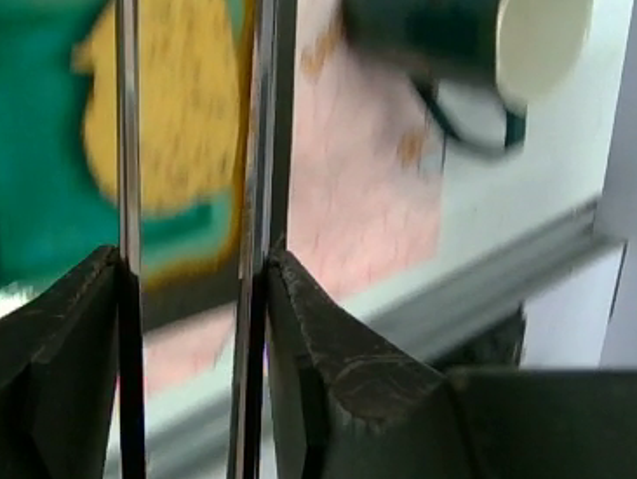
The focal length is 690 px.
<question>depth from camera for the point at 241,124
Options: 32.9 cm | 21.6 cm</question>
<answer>32.9 cm</answer>
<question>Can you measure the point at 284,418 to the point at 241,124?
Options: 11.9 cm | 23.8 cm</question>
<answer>23.8 cm</answer>
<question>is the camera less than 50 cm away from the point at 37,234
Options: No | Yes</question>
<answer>Yes</answer>
